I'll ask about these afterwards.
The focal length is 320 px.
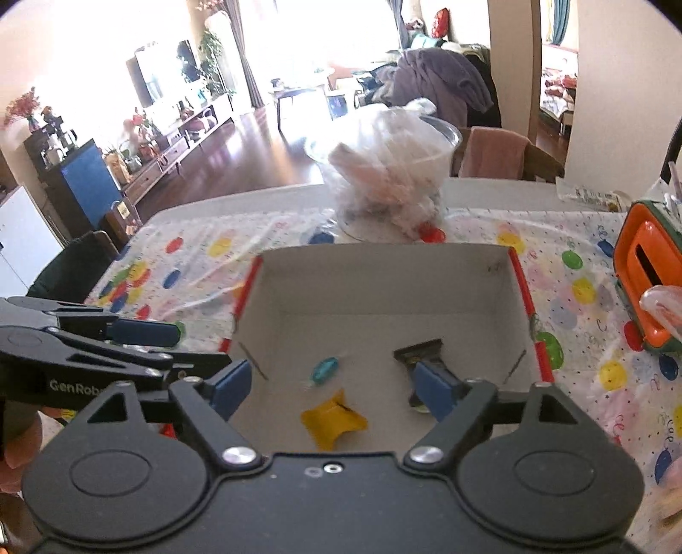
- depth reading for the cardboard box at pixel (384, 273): 1.1 feet
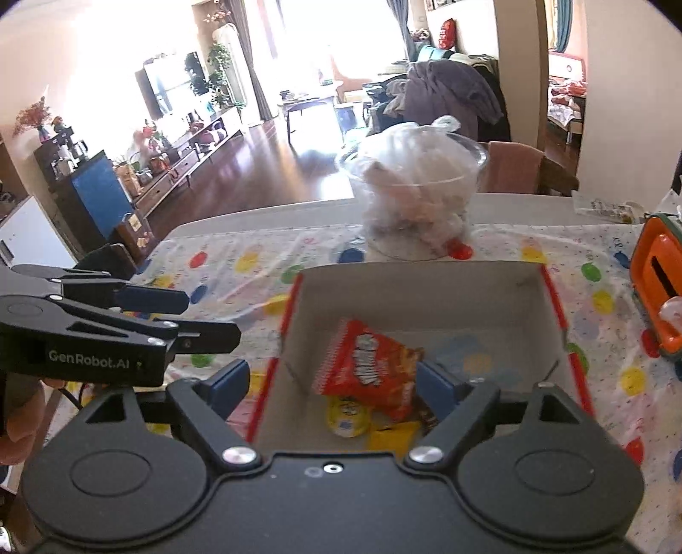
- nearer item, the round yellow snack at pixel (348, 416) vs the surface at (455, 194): the round yellow snack at pixel (348, 416)
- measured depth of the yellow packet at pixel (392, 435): 0.9 feet
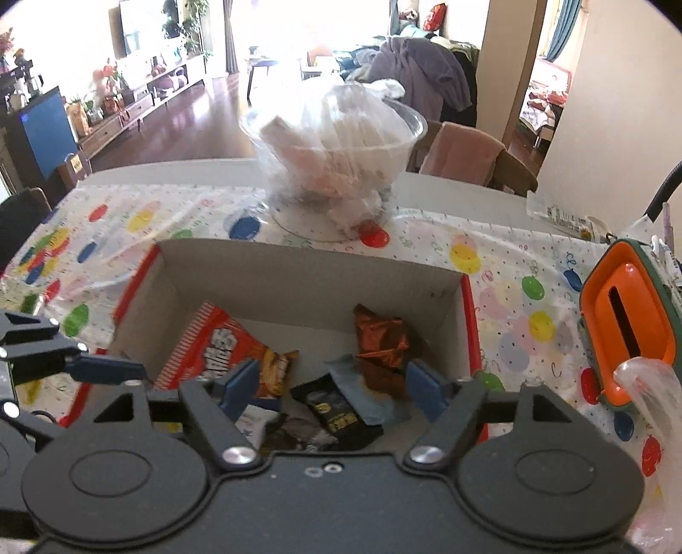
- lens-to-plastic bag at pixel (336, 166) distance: 1.1 feet
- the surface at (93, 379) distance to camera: 0.5 feet
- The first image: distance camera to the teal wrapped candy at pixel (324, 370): 1.1 feet
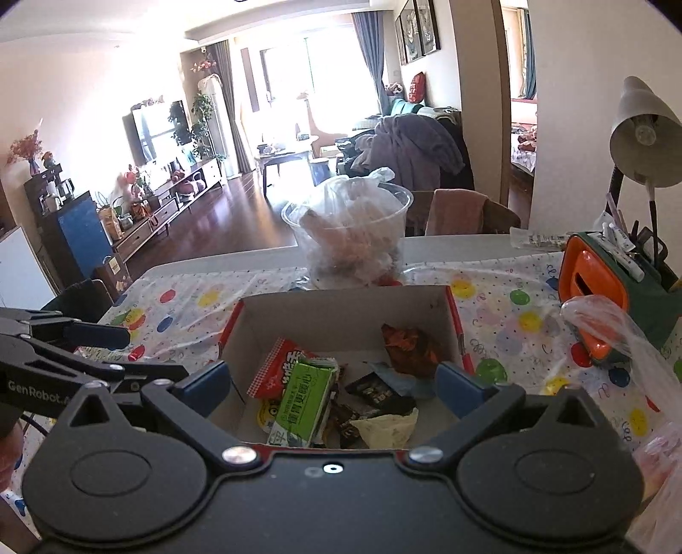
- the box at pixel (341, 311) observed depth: 1.4 feet
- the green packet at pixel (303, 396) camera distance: 1.0 feet
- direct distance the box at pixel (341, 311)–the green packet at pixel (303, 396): 0.5 feet
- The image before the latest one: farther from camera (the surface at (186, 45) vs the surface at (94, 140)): the surface at (186, 45)
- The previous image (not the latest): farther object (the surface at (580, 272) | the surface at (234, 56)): the surface at (234, 56)
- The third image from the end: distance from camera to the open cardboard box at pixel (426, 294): 1.2 feet
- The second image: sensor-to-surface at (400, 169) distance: 1.3 feet
